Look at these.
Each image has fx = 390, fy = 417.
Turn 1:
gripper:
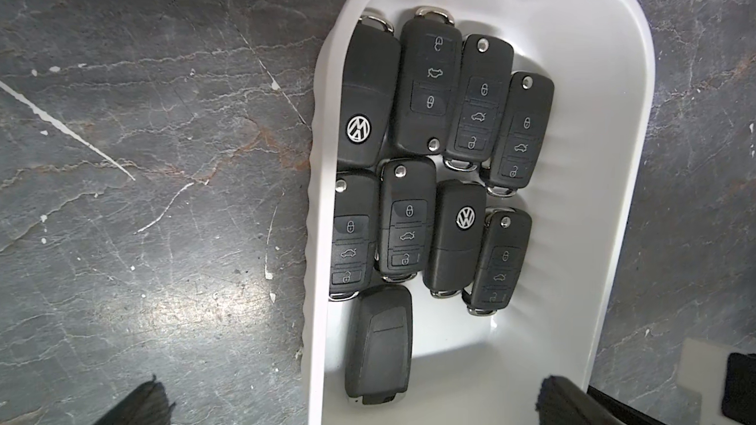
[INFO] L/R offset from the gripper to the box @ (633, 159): 138 mm to the right.
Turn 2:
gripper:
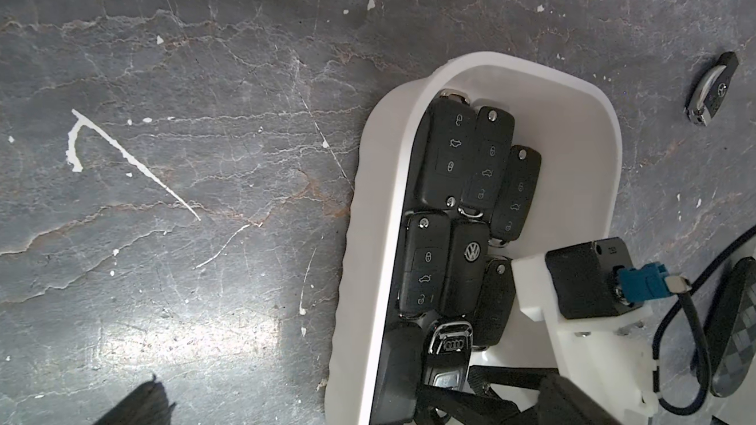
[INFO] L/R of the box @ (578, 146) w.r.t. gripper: Right.
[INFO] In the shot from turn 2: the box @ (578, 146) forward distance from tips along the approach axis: 173 mm.
